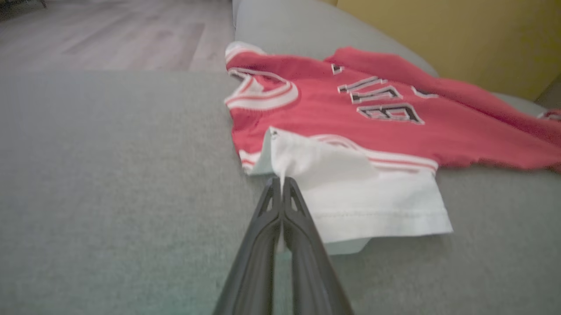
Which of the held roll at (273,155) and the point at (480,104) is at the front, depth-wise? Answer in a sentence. I can't spot any held roll.
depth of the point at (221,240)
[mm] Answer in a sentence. The camera is separated from the point at (221,240) by 122mm.
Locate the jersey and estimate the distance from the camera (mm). (394,131), 214mm
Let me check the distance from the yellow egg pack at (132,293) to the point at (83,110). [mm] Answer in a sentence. There isn't a yellow egg pack in this view.
